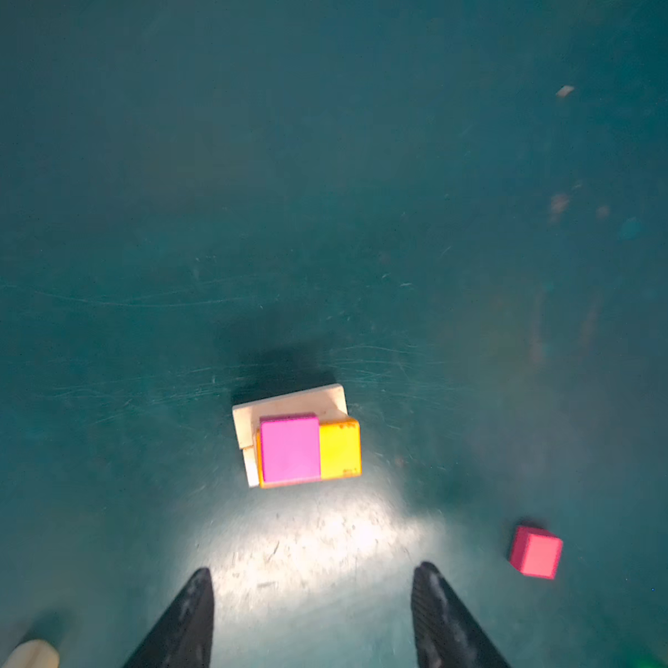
Suppose a radar at the camera lens pinged once. Would the echo off the red cube at (536, 546) arrive after the echo off the pink block at (288, 435)?
[1] yes
[2] no
Answer: [1]
Reading the image line by line, starting at the top like a page of text, which of the red cube at (536, 546) or the pink block at (288, 435) comes later?
[1] the pink block
[2] the red cube
Answer: [2]
If the pink block at (288, 435) drifted to the right in the image and the red cube at (536, 546) didn't move, would the two get closer horizontally?
[1] no
[2] yes
Answer: [2]
If this image were a map with north pointing up, which of the pink block at (288, 435) or the red cube at (536, 546) would lie further north?
[1] the red cube
[2] the pink block
Answer: [2]
From the camera's view, is the claim 'the pink block at (288, 435) is not left of the red cube at (536, 546)' mistaken?
[1] yes
[2] no
Answer: [1]
